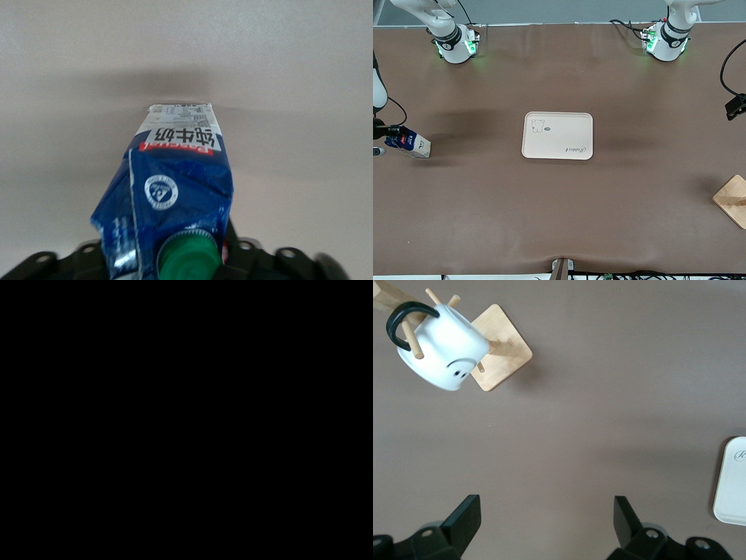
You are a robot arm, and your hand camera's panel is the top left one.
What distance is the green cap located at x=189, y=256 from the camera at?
3.7 in
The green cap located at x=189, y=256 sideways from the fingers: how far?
0.4 in to the right
